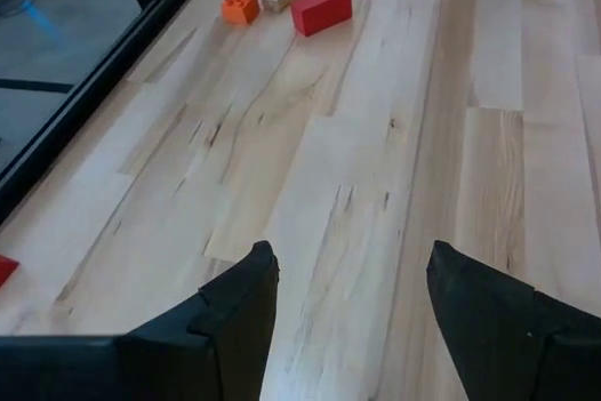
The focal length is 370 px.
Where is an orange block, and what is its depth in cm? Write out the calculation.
Pixel: (239, 13)
Edges: (222, 7), (258, 7)
Apparent span = 258 - 222 = 36 px
True span ~ 4.2 cm
Depth = focal length * true span / apparent span = 370 * 4.2 / 36 = 43.2 cm
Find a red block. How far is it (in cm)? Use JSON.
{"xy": [322, 8], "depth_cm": 38.6}
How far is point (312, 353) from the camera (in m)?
0.219
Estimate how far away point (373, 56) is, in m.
0.367
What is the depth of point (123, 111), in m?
0.372
